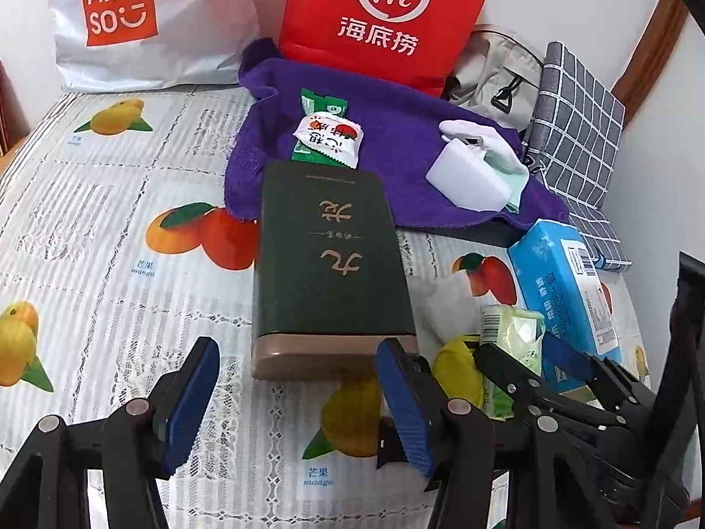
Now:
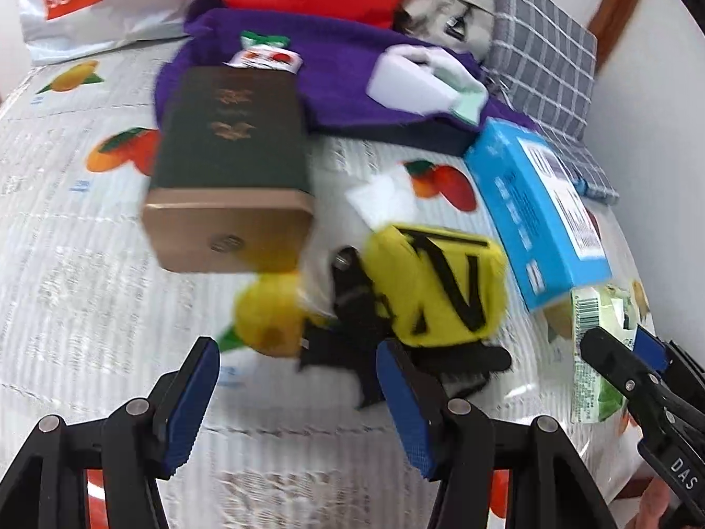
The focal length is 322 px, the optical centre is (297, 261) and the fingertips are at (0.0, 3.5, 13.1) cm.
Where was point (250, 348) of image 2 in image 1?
[338, 451]
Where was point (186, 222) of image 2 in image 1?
[302, 365]
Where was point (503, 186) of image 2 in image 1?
[542, 285]
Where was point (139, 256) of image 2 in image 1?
[223, 361]
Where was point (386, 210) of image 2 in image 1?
[451, 319]
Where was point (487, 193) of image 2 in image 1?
[526, 287]
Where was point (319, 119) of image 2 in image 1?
[395, 221]
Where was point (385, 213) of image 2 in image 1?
[450, 321]
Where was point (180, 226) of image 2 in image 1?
[295, 366]
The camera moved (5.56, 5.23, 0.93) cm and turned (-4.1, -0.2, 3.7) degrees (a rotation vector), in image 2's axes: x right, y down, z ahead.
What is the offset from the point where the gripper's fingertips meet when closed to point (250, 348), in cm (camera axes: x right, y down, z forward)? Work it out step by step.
In image 1: (338, 451)
Lens distortion: too large to triangulate
Depth ≈ 16.3 cm
Right of the camera ≈ -2.5 cm
Down from the camera ≈ 4.5 cm
Offset = (right, down, depth) - fingertips = (-2.5, 4.5, 16.3) - (0.0, 3.5, 13.1) = (-2.5, 1.0, 3.2) cm
Between the fingers? no
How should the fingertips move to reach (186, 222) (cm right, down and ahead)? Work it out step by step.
In image 1: (302, 365)
Lens distortion: small
Without the rotation = (302, 365) rotated by (4.1, 0.2, -3.7) degrees = (309, 340)
Disparity in x = 309 - 186 = 123 px
Pixels from centre = 309 - 297 = 12 px
Depth = (focal length × move right - pixels from centre × move ahead) / disparity = (322 × 5.56 - 12 × 0.93) / 123 = (1790.32 - 11.16) / 123 = 1779.16 / 123 = 14.5 cm
Right of the camera ≈ -5.3 cm
Down from the camera ≈ -1.8 cm
Offset = (right, down, depth) - fingertips = (-5.3, -1.8, 14.5) - (0.0, 3.5, 13.1) = (-5.3, -5.3, 1.4) cm
Between the fingers? no
